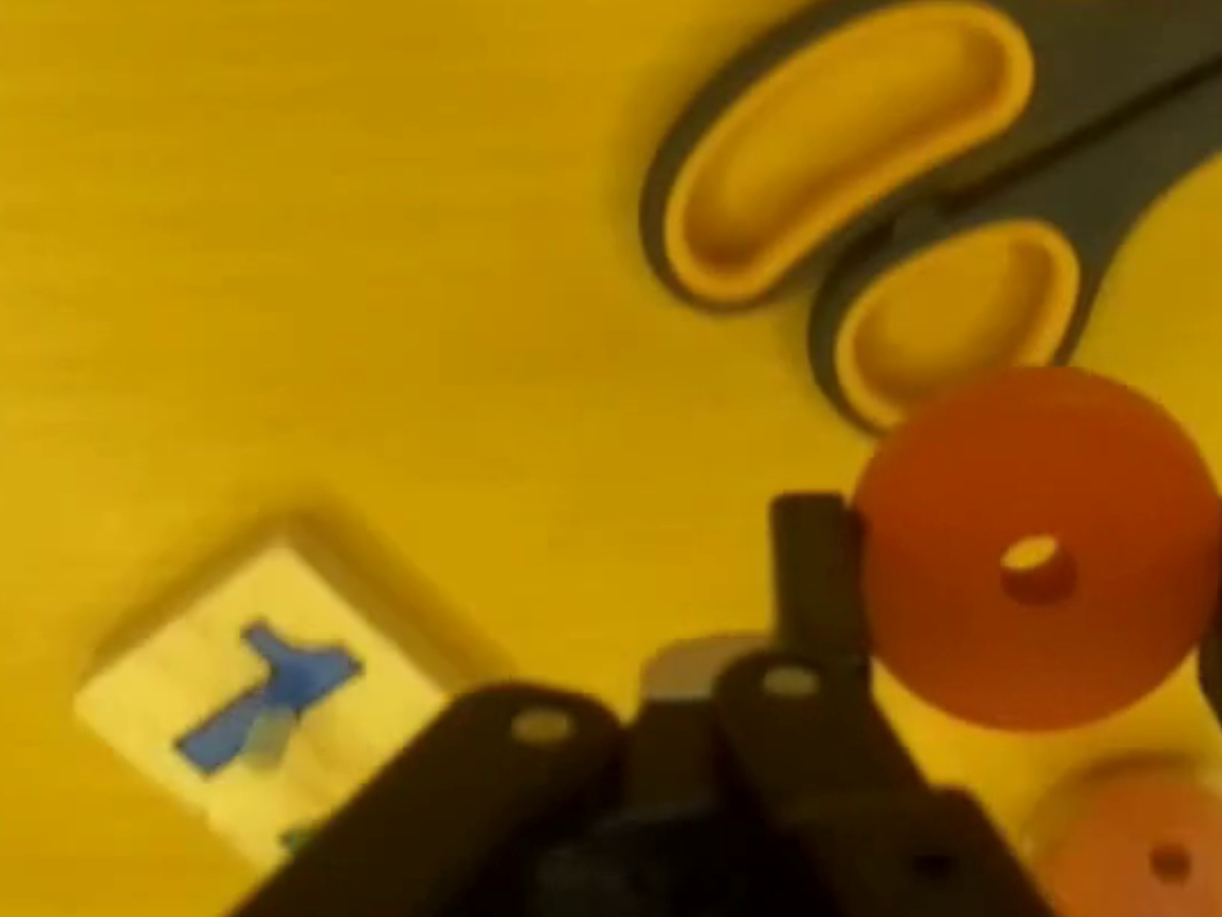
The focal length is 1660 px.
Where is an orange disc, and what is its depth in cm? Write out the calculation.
Position in the image: (1035, 506)
Opposite edges: (1023, 369), (1061, 727)
Size in the image = √((1061 - 1023)² + (727 - 369)²) = 360 px
Actual size ≈ 3.6 cm
Distance from the camera = focal length · actual size / size in the image = 1660 · 3.6 / 360 = 16.6 cm
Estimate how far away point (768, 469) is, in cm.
28.4
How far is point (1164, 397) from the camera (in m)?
0.279
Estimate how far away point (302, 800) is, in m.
0.299
